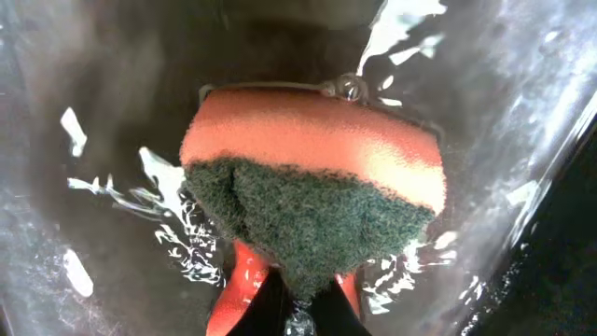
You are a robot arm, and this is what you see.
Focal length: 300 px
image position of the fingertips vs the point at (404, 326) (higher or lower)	higher
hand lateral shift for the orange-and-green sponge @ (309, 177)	right: 0.3 cm
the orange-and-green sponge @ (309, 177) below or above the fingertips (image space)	above
